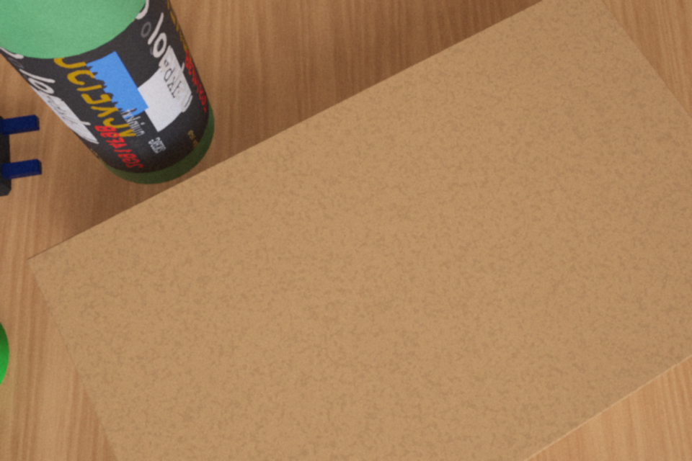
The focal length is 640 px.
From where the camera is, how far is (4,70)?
314mm

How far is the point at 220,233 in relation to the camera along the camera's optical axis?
0.243 metres

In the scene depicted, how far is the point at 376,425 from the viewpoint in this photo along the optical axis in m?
0.226

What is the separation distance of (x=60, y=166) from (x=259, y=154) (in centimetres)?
11.2

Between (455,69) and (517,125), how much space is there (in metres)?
0.034

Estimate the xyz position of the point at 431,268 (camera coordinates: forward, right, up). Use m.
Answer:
(0.241, 0.032, -0.014)

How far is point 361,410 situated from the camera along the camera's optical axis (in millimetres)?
227

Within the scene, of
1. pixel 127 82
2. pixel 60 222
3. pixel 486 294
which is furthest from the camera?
pixel 60 222

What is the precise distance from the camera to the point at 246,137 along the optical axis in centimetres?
30.8

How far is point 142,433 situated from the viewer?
0.223 meters

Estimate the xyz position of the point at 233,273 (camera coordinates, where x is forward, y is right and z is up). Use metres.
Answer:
(0.239, -0.042, -0.016)

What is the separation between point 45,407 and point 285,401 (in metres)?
0.116

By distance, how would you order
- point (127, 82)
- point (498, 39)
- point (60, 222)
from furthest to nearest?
point (60, 222)
point (498, 39)
point (127, 82)

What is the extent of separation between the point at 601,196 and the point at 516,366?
0.076m

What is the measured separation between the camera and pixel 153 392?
0.743 ft

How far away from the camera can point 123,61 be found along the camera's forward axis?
206mm

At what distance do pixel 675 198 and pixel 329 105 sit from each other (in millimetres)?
158

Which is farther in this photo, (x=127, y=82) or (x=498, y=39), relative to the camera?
(x=498, y=39)

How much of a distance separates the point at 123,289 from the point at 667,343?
0.200 m

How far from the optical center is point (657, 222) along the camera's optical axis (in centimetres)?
24.8

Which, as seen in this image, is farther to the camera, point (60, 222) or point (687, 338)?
point (60, 222)

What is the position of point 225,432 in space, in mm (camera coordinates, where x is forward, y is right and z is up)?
(224, -42, -70)

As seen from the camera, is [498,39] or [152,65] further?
[498,39]
